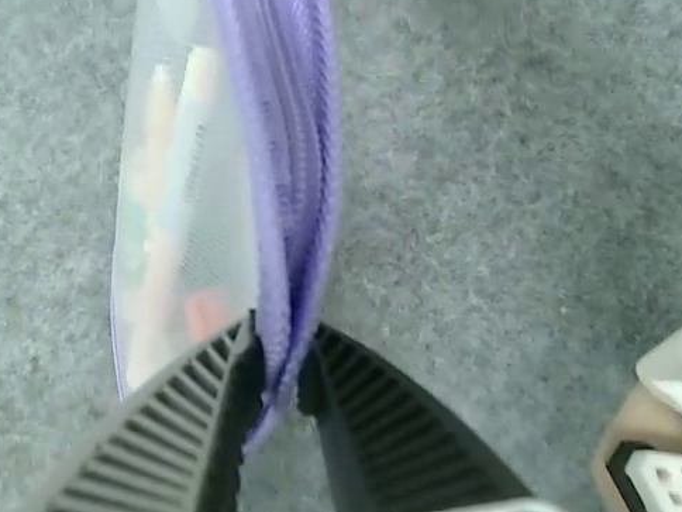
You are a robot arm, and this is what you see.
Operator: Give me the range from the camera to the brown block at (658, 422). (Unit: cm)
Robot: 25.8 cm
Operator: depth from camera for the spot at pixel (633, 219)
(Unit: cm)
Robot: 30.7 cm
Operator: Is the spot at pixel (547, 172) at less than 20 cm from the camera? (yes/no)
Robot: no
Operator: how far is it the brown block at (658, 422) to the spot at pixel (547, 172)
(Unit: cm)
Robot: 12.3 cm
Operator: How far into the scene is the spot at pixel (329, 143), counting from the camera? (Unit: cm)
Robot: 11.7 cm
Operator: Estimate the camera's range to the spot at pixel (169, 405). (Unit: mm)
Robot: 101 mm
